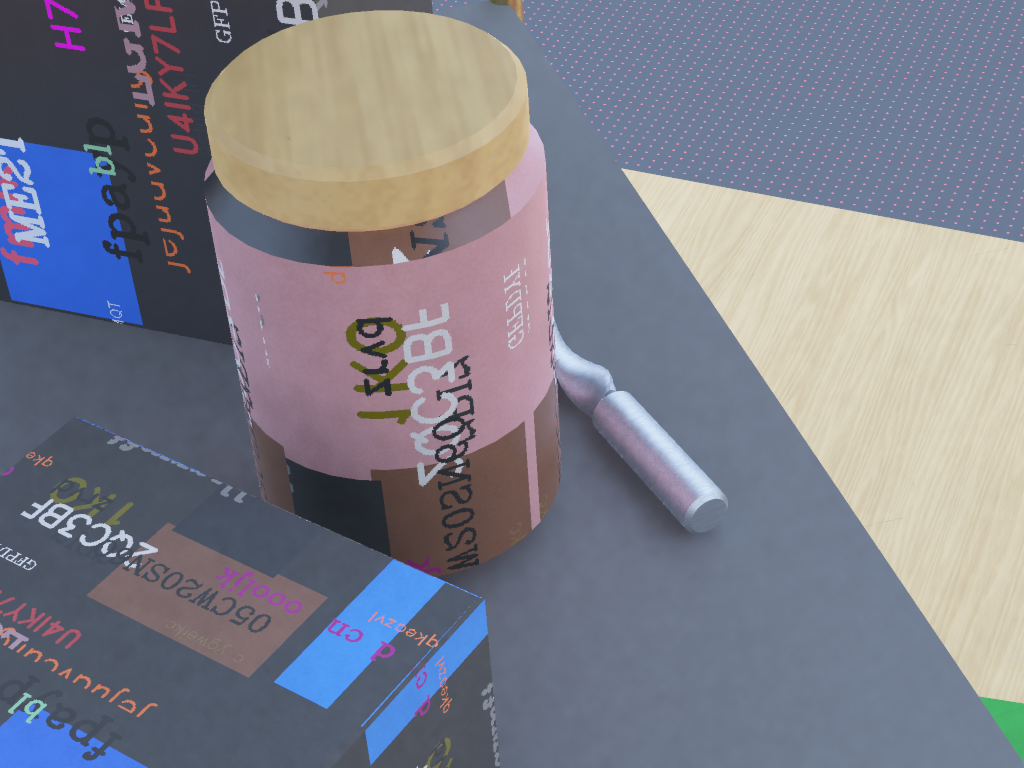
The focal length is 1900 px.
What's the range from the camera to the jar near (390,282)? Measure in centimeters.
37.6
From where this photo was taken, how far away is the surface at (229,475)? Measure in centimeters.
46.8
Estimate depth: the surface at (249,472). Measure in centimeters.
46.9
